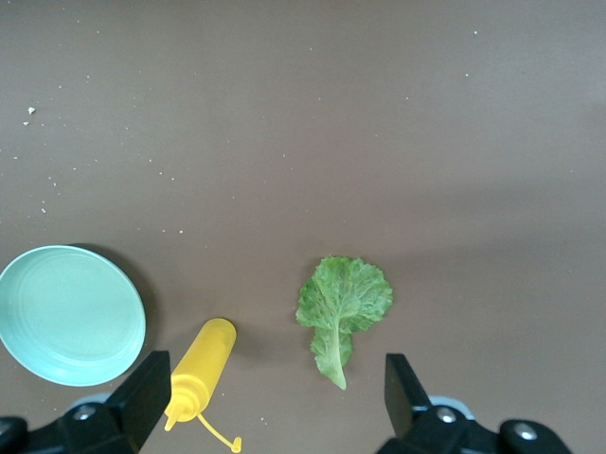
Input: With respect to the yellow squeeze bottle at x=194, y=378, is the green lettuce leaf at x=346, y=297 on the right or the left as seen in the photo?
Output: right
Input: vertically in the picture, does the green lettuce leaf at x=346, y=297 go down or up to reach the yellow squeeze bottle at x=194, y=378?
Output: down
